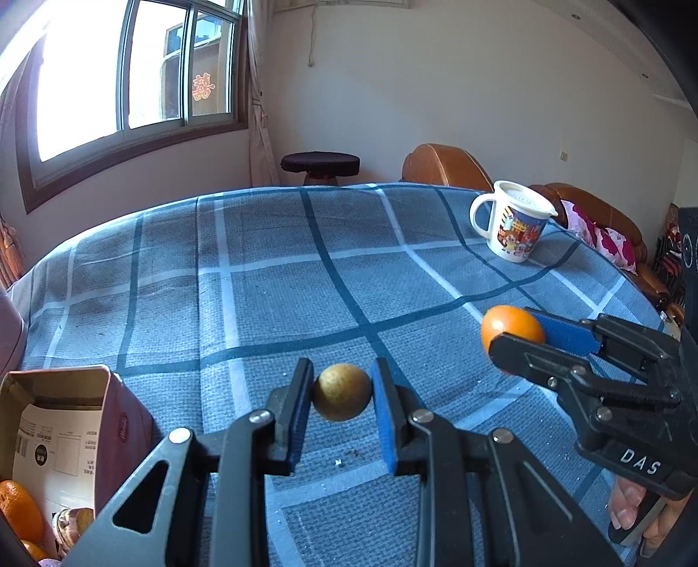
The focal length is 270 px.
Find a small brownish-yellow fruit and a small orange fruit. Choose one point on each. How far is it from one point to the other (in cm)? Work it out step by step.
Small brownish-yellow fruit: at (343, 391), depth ≈ 10.3 cm
Small orange fruit: at (510, 319), depth ≈ 11.7 cm
Offset in the image plane ≈ 9.0 cm
Depth offset = 11.7 - 10.3 = 1.4 cm
Total distance = √(offset in the image plane² + depth offset²) = √(9.0² + 1.4²) = 9.1 cm
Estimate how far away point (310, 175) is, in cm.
182.4
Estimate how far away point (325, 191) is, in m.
0.315
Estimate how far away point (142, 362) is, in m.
0.161
